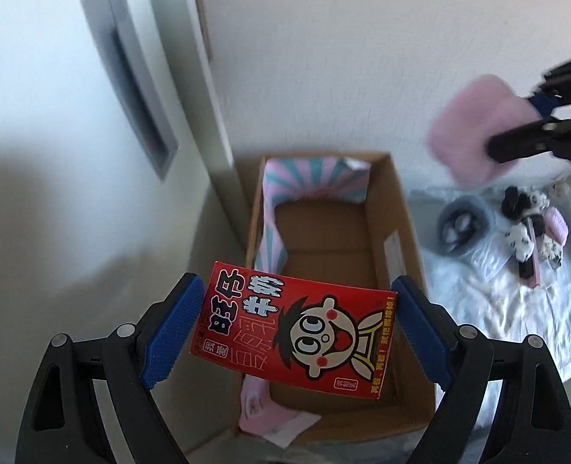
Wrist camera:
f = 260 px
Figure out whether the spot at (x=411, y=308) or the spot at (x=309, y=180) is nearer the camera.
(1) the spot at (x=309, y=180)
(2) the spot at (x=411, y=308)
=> 2
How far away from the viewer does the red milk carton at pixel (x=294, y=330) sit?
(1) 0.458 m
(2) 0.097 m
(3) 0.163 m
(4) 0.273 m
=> 2
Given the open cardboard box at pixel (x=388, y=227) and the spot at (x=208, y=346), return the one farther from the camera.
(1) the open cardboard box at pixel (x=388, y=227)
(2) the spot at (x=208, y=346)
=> 1
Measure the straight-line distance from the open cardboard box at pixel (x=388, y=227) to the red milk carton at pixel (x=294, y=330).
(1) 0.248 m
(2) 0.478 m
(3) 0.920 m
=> 1
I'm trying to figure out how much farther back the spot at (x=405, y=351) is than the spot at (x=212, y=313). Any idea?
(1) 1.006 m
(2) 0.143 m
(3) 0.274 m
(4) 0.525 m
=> 2
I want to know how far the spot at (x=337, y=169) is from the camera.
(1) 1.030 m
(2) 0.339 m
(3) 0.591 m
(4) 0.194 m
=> 2
